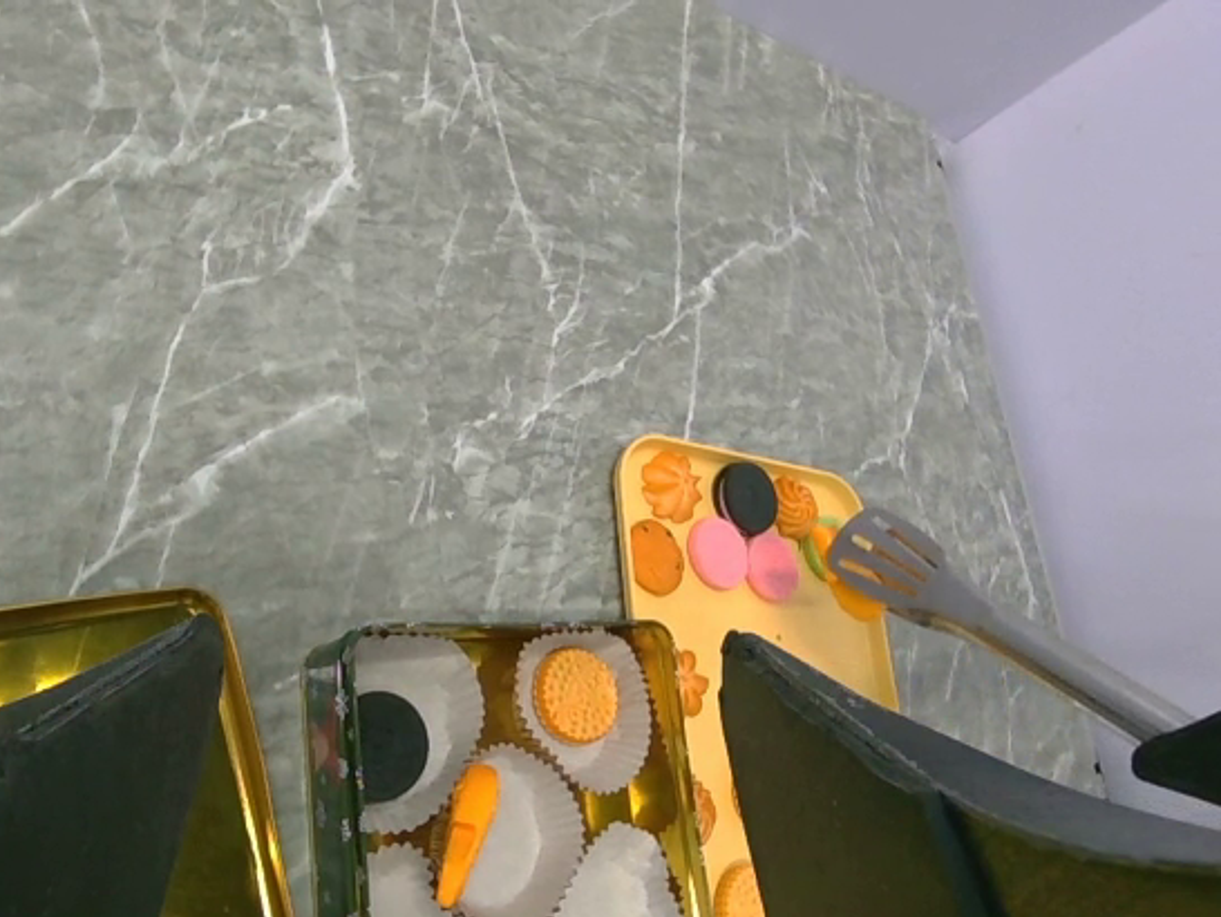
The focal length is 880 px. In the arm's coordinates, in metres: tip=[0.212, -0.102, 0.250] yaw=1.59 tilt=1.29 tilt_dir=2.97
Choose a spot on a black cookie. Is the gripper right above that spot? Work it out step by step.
Black cookie: pixel (390, 734)
Spot straight below the gripper: (156, 761)
Offset right in the image ≈ 0.091 m
Offset up in the image ≈ 0.017 m
Image right, in the arm's axes = (cos(yaw), sin(yaw)) = (cos(1.59), sin(1.59)) = (-0.019, 1.000)
Image up, in the arm's axes = (-sin(yaw), cos(yaw)) = (-1.000, -0.019)
Move = offset right · image right + offset up · image up = 0.091 · (-0.019, 1.000) + 0.017 · (-1.000, -0.019) = (-0.019, 0.091) m
Goal = tip + move = (0.212, -0.102) + (-0.019, 0.091) = (0.193, -0.011) m
Distance to move = √((-0.019)² + 0.091²) = 0.093 m
Lined up (within 0.02 m)? 0.093 ≥ 0.02, so no
